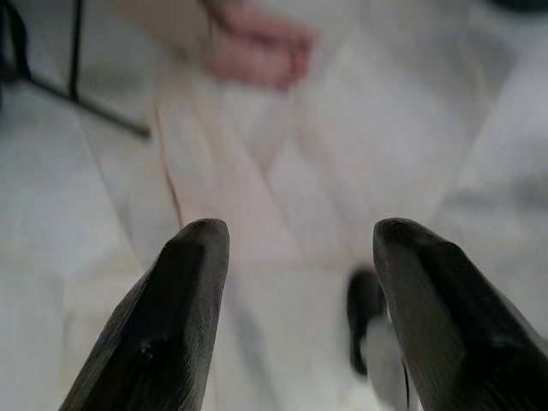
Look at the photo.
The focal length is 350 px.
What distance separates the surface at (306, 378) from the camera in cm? 63.3 cm
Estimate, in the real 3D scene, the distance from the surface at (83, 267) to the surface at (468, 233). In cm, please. 80.7 cm
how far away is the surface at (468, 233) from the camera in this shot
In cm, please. 63.6 cm
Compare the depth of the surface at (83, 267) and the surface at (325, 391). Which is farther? The surface at (83, 267)
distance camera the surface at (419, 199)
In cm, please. 66.3 cm
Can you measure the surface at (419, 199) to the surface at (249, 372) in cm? 45.8 cm
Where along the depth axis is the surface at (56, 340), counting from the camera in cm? 76.2 cm
